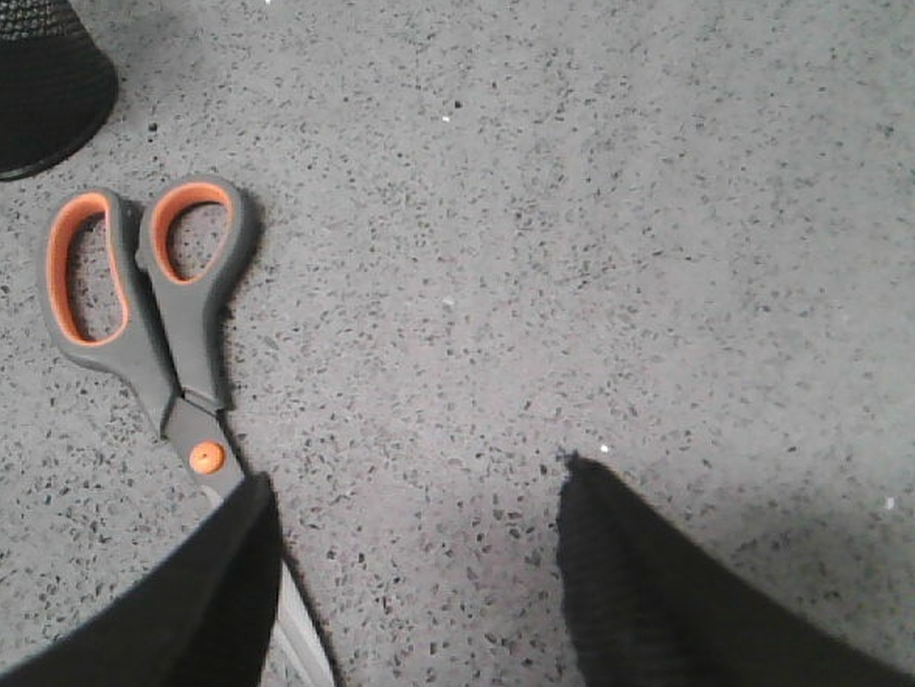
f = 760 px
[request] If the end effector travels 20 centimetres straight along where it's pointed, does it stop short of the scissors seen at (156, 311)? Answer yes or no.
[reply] no
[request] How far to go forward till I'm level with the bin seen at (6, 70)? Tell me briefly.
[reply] Approximately 20.5 centimetres.
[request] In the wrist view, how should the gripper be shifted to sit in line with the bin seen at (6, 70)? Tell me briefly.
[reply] Roughly 15.4 centimetres left and 5.7 centimetres up.
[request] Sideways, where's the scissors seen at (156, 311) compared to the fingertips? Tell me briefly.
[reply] My estimate is 9.1 centimetres left.
